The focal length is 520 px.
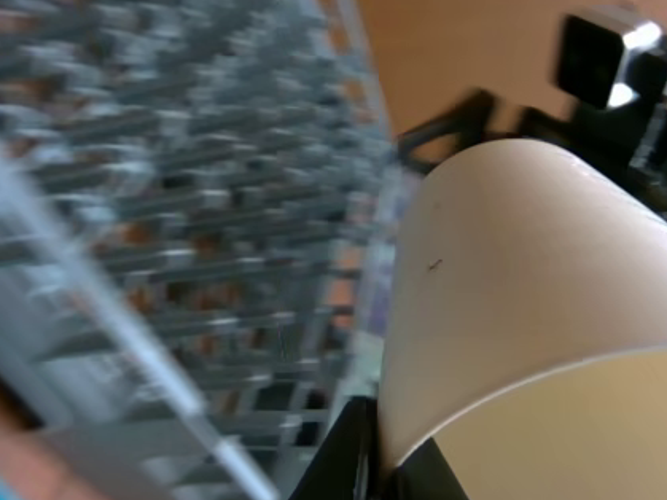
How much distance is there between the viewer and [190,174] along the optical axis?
0.43 meters

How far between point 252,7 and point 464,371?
0.52 meters

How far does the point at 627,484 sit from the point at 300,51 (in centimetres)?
54.6

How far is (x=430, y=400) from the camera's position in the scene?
7.6 cm

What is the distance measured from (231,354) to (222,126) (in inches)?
7.92

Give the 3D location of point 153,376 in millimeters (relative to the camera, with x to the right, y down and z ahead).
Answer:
(-78, 55, 235)

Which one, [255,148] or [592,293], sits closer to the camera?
[592,293]

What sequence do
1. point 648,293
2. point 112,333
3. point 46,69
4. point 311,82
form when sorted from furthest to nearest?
1. point 311,82
2. point 46,69
3. point 112,333
4. point 648,293

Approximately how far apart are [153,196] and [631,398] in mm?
341

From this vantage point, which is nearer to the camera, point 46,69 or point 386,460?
point 386,460

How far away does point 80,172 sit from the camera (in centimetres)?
32.4

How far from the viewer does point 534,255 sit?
0.09 metres

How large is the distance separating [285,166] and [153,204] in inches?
6.84

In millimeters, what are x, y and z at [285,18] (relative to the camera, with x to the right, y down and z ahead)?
(-50, -249, 558)

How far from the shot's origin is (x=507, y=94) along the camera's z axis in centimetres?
81.7

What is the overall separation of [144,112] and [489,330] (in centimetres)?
36.5

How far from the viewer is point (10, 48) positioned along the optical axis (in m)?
0.29

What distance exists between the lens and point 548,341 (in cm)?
7.0

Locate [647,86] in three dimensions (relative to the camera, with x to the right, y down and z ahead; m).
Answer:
(0.153, -0.080, 0.237)

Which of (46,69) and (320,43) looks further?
(320,43)

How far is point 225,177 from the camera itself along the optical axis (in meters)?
0.47

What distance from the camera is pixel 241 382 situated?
37.1 cm

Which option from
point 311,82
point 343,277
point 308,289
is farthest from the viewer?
point 311,82
